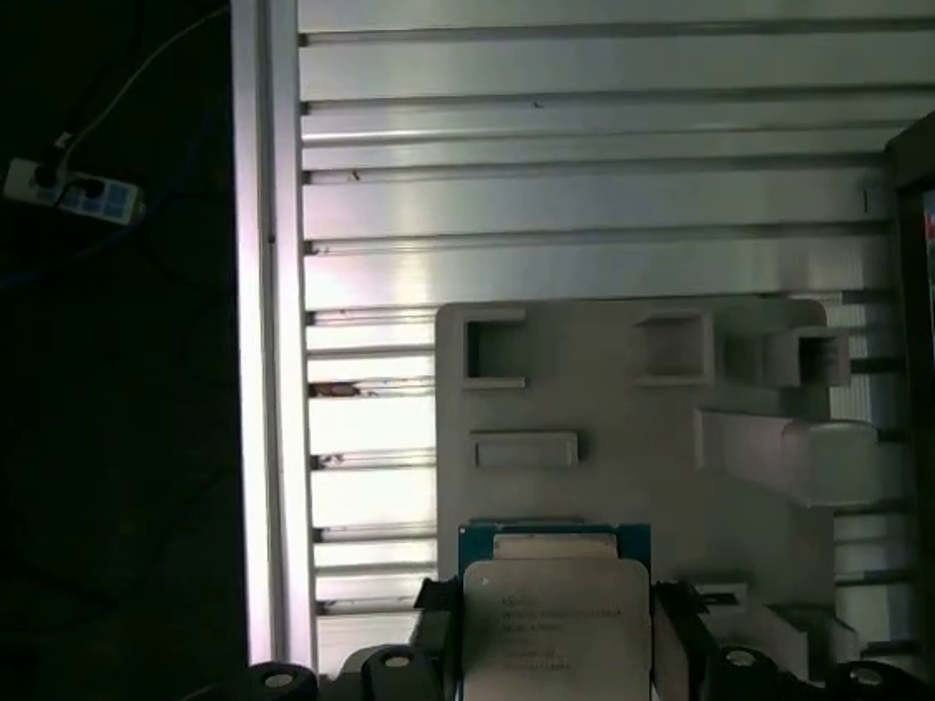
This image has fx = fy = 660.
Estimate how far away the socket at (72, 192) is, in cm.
115.4
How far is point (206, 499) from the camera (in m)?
1.159
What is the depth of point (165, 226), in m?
1.175
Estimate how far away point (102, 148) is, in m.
1.178
